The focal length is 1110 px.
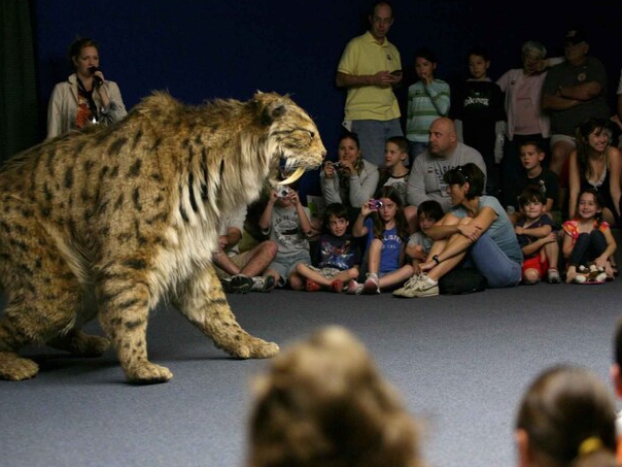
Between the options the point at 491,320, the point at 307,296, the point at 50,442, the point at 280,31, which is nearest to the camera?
the point at 50,442

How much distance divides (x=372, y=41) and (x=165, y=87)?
6.43 feet

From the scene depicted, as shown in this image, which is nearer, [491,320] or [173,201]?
[173,201]

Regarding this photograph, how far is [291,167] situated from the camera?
551 cm

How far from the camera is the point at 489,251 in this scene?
7.93m

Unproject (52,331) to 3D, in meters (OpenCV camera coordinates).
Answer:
(-1.24, 0.47, 5.27)

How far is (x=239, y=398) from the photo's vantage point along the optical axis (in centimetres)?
480

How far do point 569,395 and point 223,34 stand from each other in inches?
310

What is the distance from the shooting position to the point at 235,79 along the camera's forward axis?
9.62m

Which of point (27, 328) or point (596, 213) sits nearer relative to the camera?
point (27, 328)

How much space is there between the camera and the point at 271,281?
8327mm

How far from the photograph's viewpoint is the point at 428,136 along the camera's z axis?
9.65 meters

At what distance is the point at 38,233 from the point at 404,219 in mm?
3774

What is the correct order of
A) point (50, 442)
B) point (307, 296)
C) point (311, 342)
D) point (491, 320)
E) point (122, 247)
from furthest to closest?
1. point (307, 296)
2. point (491, 320)
3. point (122, 247)
4. point (50, 442)
5. point (311, 342)

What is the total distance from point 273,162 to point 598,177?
4.21 meters

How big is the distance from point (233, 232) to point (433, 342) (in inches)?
117

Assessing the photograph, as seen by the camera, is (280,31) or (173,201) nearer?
(173,201)

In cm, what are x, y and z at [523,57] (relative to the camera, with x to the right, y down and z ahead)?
(195, -161, 1015)

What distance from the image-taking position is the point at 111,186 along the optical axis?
17.3ft

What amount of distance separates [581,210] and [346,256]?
5.99 feet

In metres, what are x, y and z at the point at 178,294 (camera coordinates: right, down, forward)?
(-0.65, 0.30, 5.44)

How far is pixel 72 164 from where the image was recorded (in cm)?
546

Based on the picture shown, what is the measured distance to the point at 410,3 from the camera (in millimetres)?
10699
